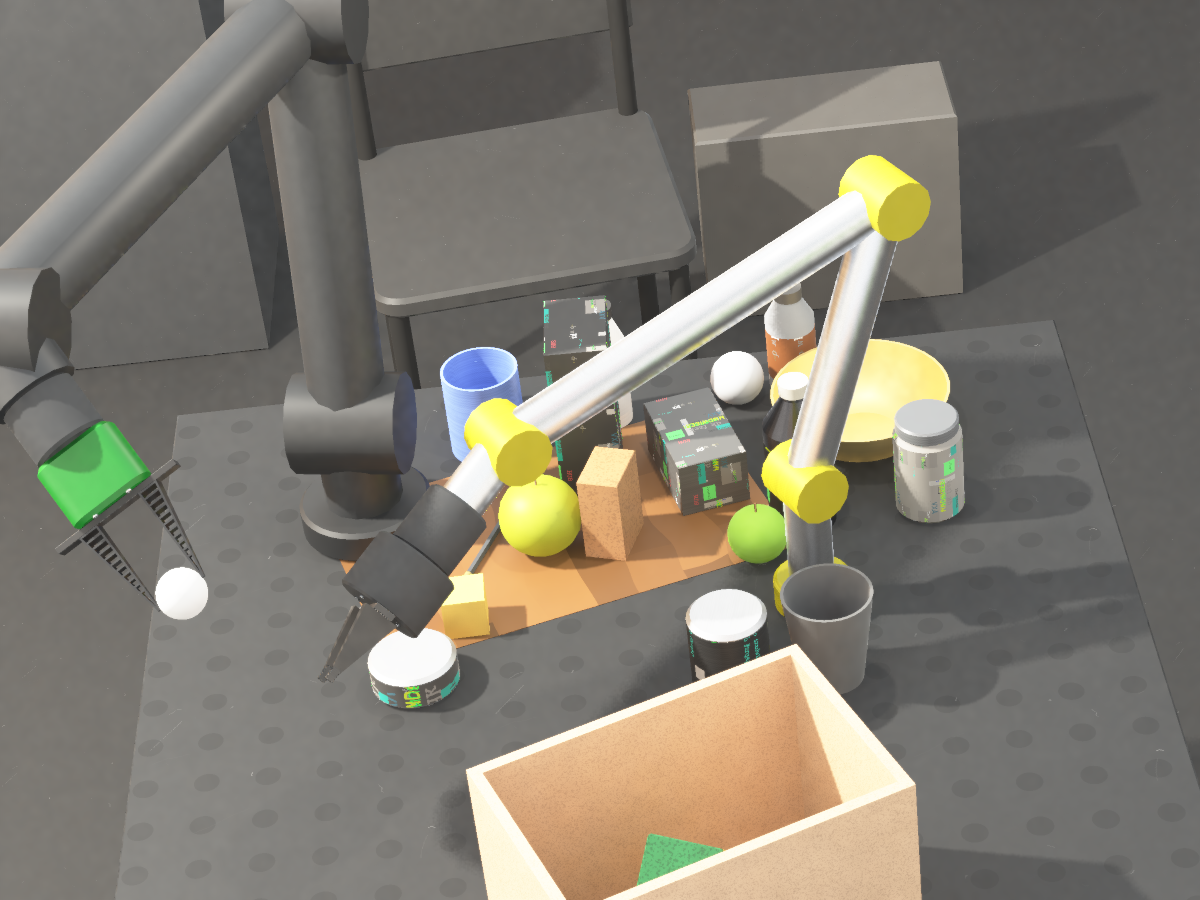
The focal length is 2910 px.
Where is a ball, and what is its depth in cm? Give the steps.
Position in the image: (181, 593)
Opposite edges: (156, 594), (207, 594)
Size in pixels = 207 − 156 = 51 px
Physical size ≈ 4.1 cm
Distance = focal length × physical size ÷ size in pixels = 2910 × 4.1 ÷ 51 = 233.9 cm
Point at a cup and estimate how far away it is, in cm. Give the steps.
Position in the image: (830, 620)
Opposite edges: (787, 623), (868, 632)
Size in pixels = √((868 − 787)² + (632 − 623)²) = 81 px
Physical size ≈ 7.5 cm
Distance = focal length × physical size ÷ size in pixels = 2910 × 7.5 ÷ 81 = 269.4 cm
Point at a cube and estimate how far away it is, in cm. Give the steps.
Position in the image: (466, 608)
Opposite edges: (460, 576), (468, 636)
Size in pixels = √((468 − 460)² + (636 − 576)²) = 61 px
Physical size ≈ 5.8 cm
Distance = focal length × physical size ÷ size in pixels = 2910 × 5.8 ÷ 61 = 276.7 cm
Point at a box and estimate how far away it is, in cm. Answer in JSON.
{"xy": [696, 451], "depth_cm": 292.7}
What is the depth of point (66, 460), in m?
2.39
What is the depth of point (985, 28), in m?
5.23
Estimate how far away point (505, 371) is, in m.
3.06
